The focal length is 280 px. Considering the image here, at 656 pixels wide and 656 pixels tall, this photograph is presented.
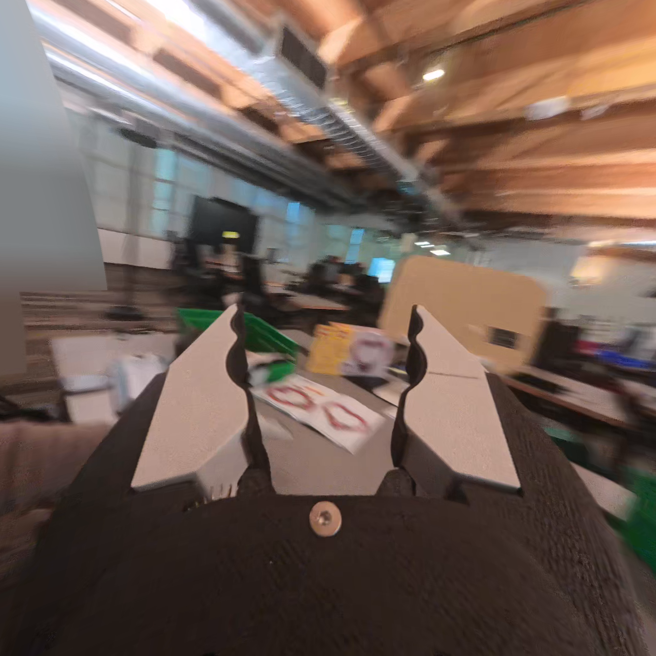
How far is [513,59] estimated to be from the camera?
9.034ft

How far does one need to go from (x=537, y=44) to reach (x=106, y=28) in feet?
15.981

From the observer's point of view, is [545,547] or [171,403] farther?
[171,403]

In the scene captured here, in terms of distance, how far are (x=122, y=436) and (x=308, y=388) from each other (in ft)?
2.008

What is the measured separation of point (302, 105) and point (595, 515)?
3642 mm

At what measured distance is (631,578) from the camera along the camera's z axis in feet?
1.155

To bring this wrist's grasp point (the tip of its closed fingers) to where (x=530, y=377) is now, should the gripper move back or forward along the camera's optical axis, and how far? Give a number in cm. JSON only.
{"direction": "forward", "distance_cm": 141.2}

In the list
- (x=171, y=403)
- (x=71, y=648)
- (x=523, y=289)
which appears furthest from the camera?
(x=523, y=289)

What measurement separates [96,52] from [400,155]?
3872mm

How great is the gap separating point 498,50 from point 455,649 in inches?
164.69

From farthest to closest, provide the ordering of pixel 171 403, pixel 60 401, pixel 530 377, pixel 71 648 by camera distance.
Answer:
pixel 530 377 > pixel 60 401 > pixel 171 403 > pixel 71 648

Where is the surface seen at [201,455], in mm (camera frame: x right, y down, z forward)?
(-30, 30, 65)

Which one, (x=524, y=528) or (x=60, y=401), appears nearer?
(x=524, y=528)

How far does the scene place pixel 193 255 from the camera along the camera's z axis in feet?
11.487

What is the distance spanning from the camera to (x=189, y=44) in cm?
332.4

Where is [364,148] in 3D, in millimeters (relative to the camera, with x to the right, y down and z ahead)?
(474, -2320, 3549)

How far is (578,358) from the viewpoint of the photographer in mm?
3188

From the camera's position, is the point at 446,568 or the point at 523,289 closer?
the point at 446,568

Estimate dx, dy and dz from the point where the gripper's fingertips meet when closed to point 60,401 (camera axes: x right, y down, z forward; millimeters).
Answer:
(-447, 137, 307)

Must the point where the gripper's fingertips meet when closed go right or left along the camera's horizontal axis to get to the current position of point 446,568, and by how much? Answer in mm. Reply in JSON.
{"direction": "right", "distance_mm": 19}

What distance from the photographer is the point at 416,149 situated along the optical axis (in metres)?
4.812

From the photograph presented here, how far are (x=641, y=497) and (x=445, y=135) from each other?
5327 mm

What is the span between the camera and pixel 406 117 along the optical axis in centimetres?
365.4

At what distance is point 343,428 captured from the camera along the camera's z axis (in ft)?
1.764

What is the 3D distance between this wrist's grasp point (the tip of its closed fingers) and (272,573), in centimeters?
12.2

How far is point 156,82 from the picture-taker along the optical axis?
141.54 inches

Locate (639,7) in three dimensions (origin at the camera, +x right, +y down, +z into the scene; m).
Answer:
(2.364, -2.428, 2.087)
